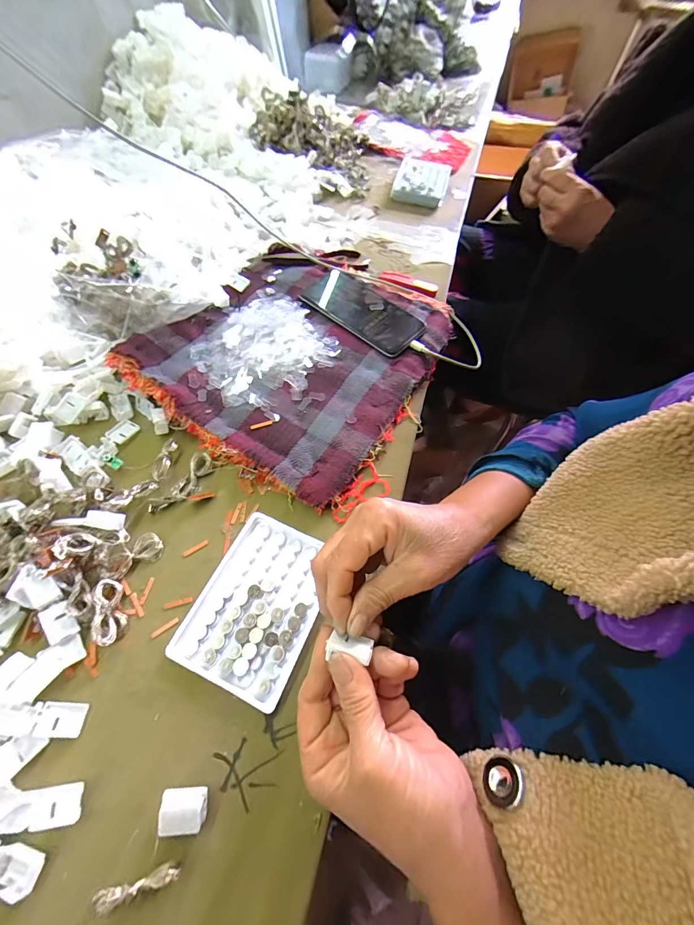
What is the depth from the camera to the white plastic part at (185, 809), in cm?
23.4
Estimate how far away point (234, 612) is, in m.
0.301
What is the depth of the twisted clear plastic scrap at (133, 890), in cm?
21.5
